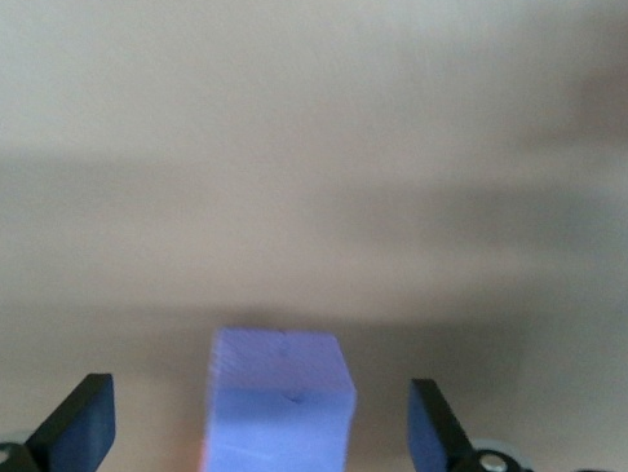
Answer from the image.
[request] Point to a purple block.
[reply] 273,428
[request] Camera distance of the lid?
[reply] not in the image
